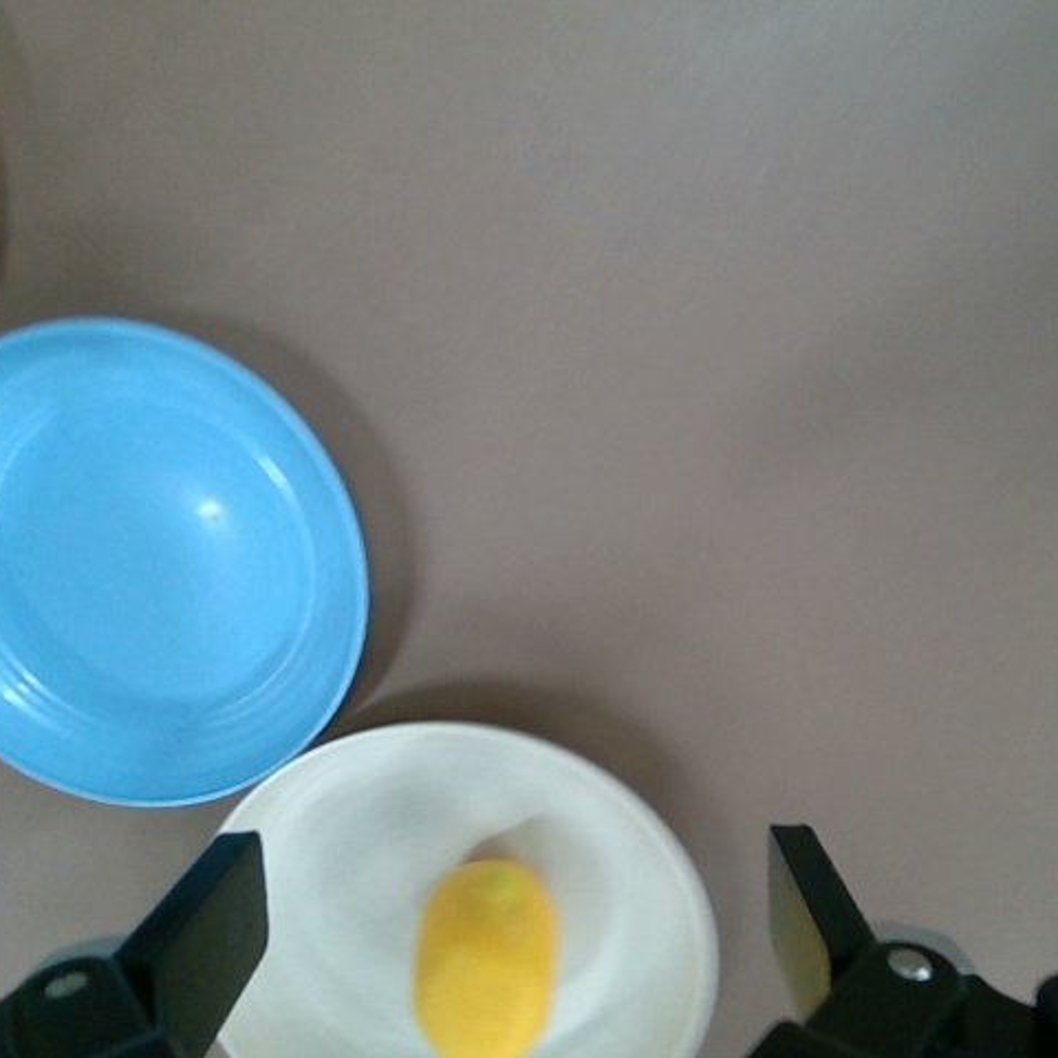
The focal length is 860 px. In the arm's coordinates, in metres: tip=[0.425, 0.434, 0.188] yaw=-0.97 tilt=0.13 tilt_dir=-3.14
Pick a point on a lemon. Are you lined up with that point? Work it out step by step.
Lemon: at (483, 990)
Spot straight below the gripper: (576, 579)
Offset right in the picture ~ -0.033 m
Offset up in the picture ~ -0.146 m
Picture right, in the arm's axes = (cos(yaw), sin(yaw)) = (cos(-0.97), sin(-0.97)) = (0.565, -0.825)
Picture up, in the arm's axes = (-sin(yaw), cos(yaw)) = (0.825, 0.565)
Move = offset right * picture right + offset up * picture up = -0.033 * (0.565, -0.825) + (-0.146) * (0.825, 0.565) = (-0.139, -0.055) m
Target = tip + move = (0.425, 0.434) + (-0.139, -0.055) = (0.286, 0.379) m
Length of the move = sqrt((-0.139)**2 + (-0.055)**2) = 0.149 m
Lined up (within 0.02 m)? 0.149 >= 0.02, so no
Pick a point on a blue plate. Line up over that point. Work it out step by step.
Blue plate: at (120, 560)
Spot straight below the gripper: (576, 579)
Offset right in the picture ~ -0.185 m
Offset up in the picture ~ 0.008 m
Picture right, in the arm's axes = (cos(yaw), sin(yaw)) = (cos(-0.97), sin(-0.97)) = (0.565, -0.825)
Picture up, in the arm's axes = (-sin(yaw), cos(yaw)) = (0.825, 0.565)
Move = offset right * picture right + offset up * picture up = -0.185 * (0.565, -0.825) + 0.008 * (0.825, 0.565) = (-0.098, 0.157) m
Target = tip + move = (0.425, 0.434) + (-0.098, 0.157) = (0.327, 0.591) m
Length of the move = sqrt((-0.098)**2 + 0.157**2) = 0.185 m
Lined up before the move (within 0.02 m)? 0.185 >= 0.02, so no
